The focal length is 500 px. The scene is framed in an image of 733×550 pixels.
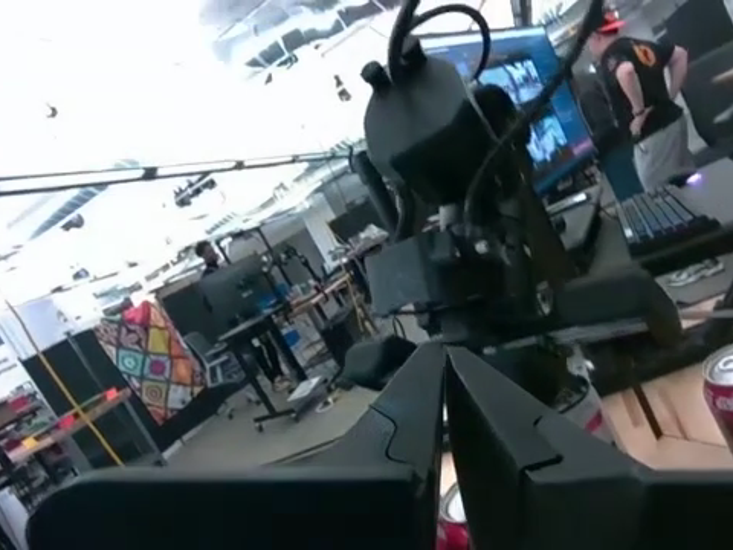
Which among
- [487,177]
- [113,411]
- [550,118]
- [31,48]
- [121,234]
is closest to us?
[487,177]

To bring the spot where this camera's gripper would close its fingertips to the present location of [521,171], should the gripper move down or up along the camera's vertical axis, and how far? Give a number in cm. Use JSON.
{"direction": "up", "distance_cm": 8.5}

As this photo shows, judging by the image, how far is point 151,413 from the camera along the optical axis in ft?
16.04

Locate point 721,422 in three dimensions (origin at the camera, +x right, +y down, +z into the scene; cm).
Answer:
(24.0, 10.0, 31.6)

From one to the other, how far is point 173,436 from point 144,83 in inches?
130.58

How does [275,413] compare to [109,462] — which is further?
[275,413]

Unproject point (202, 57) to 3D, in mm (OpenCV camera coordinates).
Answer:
(-1248, -1659, 3854)

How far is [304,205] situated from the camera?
5.32m

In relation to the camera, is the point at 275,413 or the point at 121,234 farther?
the point at 121,234

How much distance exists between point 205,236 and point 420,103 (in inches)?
204.30

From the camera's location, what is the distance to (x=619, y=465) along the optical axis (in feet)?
0.18

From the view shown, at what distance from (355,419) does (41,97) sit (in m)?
3.12

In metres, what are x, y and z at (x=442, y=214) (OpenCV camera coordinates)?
(0.044, -0.035, 0.284)

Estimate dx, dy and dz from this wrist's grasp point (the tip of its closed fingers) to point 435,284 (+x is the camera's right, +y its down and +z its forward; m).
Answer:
(0.015, -0.016, 0.117)

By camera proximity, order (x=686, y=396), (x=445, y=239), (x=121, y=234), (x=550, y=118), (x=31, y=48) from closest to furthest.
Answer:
(x=445, y=239) < (x=686, y=396) < (x=550, y=118) < (x=31, y=48) < (x=121, y=234)

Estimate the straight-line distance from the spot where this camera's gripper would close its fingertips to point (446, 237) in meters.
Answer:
0.12

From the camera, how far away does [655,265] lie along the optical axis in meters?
0.90

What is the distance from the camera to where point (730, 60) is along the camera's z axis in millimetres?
2907

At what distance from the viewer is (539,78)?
1293 millimetres

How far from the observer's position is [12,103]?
3.42 m

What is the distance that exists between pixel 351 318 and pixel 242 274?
1.08m

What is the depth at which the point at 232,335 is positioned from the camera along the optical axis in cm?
450.0

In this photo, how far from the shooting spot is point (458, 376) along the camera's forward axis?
0.287 ft

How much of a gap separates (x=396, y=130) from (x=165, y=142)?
4.51 metres

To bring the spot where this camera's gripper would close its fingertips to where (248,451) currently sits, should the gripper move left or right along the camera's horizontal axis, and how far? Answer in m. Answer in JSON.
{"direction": "left", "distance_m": 0.980}

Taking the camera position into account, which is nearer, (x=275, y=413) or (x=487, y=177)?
(x=487, y=177)

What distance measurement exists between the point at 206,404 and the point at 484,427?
5739 millimetres
